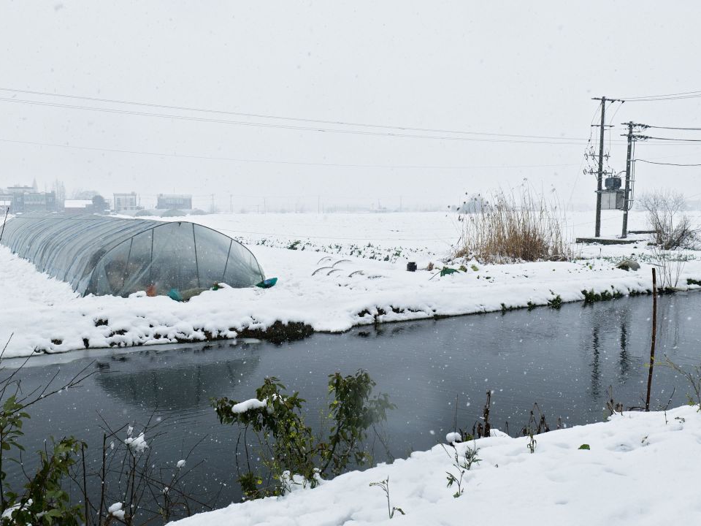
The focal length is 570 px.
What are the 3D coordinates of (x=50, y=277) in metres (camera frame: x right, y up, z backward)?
(-8.49, -0.43, -16.13)

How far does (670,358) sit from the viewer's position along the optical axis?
30.5 feet

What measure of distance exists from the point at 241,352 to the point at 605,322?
7.87m

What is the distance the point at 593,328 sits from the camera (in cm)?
1175

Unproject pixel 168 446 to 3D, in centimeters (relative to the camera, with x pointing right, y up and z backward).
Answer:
(-192, -194, -599)

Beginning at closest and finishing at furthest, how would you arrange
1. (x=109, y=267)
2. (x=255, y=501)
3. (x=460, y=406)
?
1. (x=255, y=501)
2. (x=460, y=406)
3. (x=109, y=267)

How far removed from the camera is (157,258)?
13.3 metres

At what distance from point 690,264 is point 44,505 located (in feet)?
72.7

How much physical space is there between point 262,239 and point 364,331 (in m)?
21.8

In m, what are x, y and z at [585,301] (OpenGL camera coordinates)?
(6.31, -1.03, -15.10)

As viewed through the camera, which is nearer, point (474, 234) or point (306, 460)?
point (306, 460)

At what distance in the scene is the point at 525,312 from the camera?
13.7m

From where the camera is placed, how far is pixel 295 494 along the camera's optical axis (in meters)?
4.51

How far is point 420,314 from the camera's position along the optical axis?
12879 millimetres

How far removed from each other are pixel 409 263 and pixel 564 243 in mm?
8694

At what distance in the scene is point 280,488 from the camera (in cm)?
454

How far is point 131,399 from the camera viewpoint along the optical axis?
749 cm

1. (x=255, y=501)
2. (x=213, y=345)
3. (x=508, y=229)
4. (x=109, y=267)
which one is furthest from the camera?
(x=508, y=229)

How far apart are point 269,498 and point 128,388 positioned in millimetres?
4319

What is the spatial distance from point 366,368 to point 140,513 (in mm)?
4575

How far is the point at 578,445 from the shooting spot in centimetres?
487

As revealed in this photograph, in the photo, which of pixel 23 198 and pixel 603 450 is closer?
pixel 603 450
